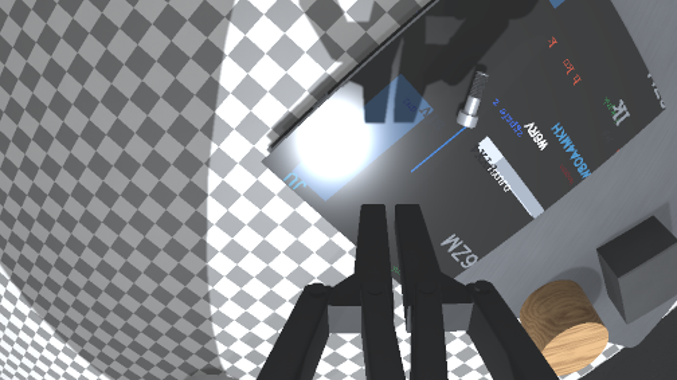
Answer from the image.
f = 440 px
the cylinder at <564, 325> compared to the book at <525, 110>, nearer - the book
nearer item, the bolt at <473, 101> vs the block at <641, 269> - the bolt
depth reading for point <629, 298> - 23.1 cm
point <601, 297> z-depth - 27.4 cm
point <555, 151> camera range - 20.5 cm
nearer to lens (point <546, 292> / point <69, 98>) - point <69, 98>
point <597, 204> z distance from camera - 23.8 cm
